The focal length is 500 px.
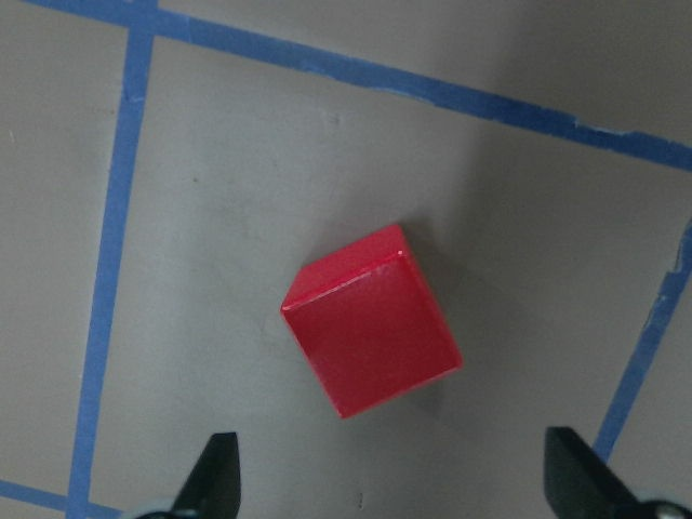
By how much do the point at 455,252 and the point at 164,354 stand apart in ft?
0.46

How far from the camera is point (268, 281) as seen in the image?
22.2 cm

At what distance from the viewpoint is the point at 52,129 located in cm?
20.9

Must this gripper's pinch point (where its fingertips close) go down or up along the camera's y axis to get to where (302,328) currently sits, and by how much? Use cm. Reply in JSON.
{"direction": "up", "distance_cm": 3.4}

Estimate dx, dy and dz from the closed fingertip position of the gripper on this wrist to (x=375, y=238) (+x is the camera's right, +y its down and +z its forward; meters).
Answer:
(-0.002, -0.067, 0.042)

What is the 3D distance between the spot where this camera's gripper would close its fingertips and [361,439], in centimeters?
8.5

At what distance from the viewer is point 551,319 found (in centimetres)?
22.1

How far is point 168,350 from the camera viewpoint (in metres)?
0.23

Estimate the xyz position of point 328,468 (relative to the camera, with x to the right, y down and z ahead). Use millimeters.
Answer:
(-10, 101, 245)

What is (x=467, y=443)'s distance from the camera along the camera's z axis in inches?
9.38

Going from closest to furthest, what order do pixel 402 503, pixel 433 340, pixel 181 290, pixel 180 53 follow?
pixel 433 340, pixel 180 53, pixel 181 290, pixel 402 503

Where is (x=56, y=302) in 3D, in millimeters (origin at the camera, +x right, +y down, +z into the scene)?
(-133, 19, 228)

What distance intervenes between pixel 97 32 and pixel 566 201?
201mm

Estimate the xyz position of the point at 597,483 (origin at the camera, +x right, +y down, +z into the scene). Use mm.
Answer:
(56, 50, 113)

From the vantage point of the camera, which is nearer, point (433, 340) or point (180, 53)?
point (433, 340)

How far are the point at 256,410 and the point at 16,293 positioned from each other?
0.12 m

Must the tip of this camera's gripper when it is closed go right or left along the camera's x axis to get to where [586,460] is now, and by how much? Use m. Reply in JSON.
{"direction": "right", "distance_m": 0.046}

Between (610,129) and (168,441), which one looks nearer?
(610,129)

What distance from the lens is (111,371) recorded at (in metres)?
0.24

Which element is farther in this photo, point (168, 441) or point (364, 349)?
point (168, 441)

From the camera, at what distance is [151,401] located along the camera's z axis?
0.784 ft

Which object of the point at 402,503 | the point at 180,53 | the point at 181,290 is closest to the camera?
the point at 180,53

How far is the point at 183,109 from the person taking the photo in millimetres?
205

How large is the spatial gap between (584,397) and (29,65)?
278 millimetres

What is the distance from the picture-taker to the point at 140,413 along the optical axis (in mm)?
241

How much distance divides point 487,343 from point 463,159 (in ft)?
0.27
